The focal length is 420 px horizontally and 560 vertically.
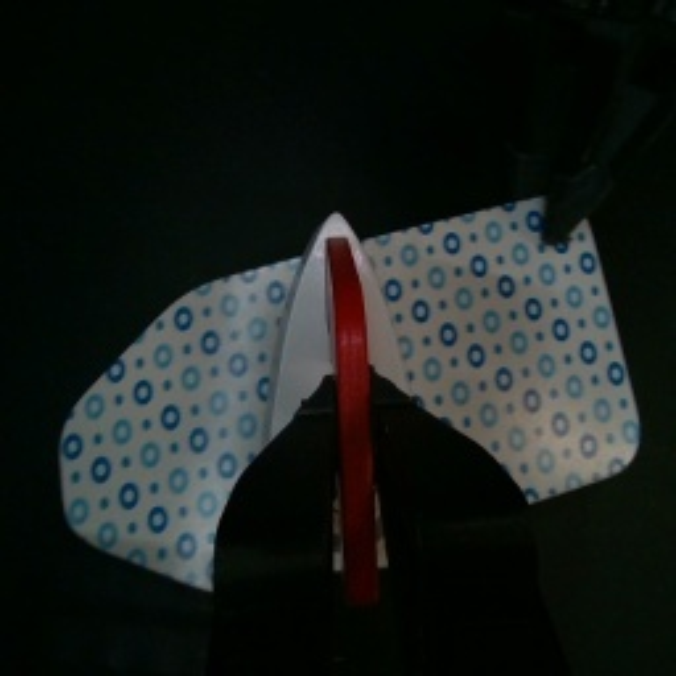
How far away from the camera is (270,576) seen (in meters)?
0.071

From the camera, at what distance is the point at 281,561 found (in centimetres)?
7.2

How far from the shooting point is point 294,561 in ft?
0.235

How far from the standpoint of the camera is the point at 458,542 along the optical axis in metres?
0.072
